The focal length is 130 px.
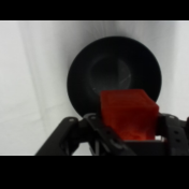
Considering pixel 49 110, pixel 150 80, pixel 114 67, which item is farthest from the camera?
pixel 49 110

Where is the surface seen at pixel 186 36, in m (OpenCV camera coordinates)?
(0.198, -0.127, 0.265)

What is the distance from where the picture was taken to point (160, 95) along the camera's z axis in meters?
0.308

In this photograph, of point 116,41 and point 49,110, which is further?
point 49,110

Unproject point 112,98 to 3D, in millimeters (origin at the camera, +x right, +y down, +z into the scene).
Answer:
(19, 4, 135)

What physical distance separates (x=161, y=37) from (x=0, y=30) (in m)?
0.332

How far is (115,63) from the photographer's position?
0.933 feet

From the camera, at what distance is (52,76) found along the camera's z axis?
0.969ft

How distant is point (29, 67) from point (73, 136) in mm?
239

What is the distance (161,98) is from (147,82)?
0.269 feet

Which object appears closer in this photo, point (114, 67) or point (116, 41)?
point (116, 41)

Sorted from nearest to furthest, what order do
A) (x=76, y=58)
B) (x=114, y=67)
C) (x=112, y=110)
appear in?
(x=112, y=110)
(x=76, y=58)
(x=114, y=67)

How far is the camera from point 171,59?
28.1 centimetres

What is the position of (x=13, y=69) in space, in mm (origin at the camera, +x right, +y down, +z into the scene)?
(-176, -55, 291)

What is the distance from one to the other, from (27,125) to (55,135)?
281 millimetres

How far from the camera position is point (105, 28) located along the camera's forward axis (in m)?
0.263

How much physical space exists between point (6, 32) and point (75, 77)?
0.556 ft

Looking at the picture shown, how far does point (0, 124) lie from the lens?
333mm

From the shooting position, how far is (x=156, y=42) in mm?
270

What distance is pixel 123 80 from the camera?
297mm

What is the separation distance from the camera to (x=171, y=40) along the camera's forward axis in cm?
26.8

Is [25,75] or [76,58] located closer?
[76,58]

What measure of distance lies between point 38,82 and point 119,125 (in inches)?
9.44
